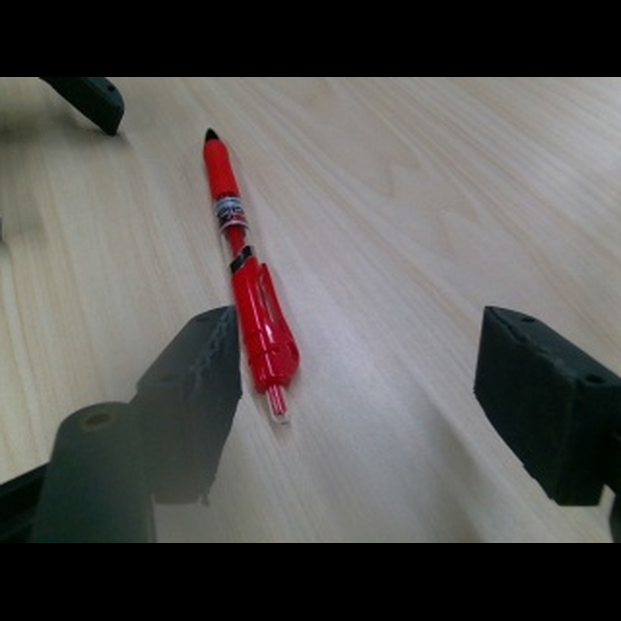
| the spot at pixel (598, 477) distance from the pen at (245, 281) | 11.3 cm |
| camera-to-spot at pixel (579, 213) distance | 16.8 cm |
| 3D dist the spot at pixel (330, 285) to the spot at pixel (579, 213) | 10.7 cm |
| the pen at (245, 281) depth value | 14.8 cm |
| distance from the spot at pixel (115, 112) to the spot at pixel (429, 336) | 18.0 cm |
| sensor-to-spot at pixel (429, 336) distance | 14.0 cm |
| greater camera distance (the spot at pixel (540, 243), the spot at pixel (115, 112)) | The spot at pixel (115, 112) |
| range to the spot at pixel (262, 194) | 18.4 cm |
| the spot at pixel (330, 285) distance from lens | 15.4 cm |
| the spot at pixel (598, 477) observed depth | 6.9 cm |
